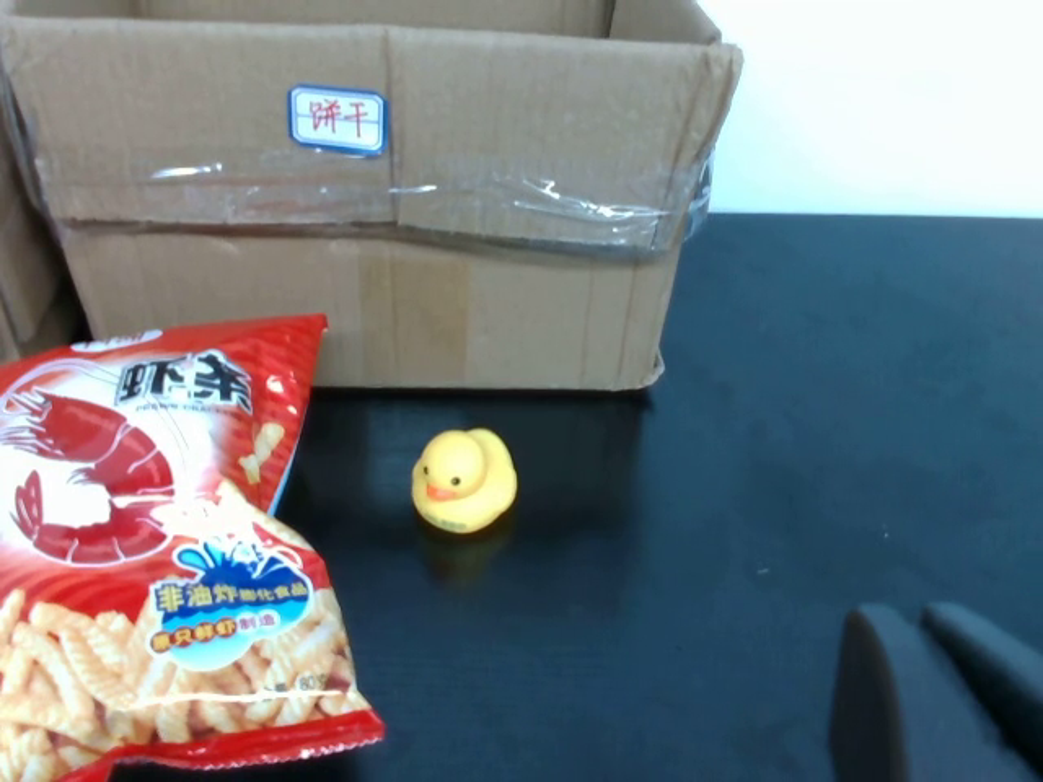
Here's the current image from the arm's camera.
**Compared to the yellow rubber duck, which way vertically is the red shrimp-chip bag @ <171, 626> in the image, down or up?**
down

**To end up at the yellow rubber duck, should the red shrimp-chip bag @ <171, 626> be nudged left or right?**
right

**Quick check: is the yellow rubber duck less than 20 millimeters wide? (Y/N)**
N.

